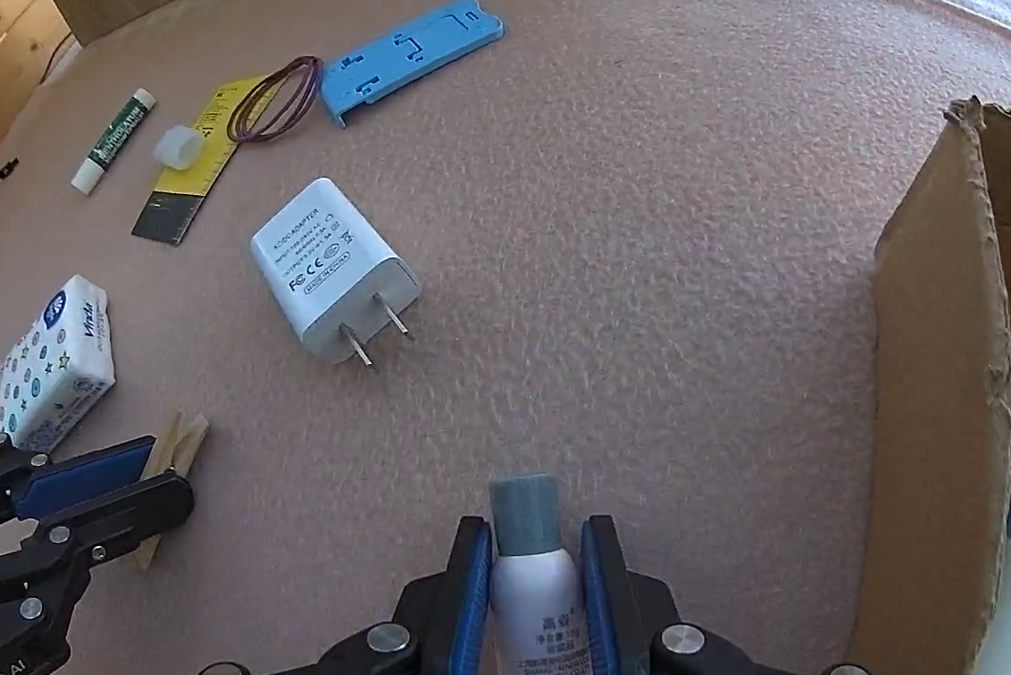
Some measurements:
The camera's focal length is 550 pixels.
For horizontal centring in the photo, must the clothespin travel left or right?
Right.
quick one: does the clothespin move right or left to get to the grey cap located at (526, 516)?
Right.
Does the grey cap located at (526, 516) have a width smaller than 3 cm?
Yes.
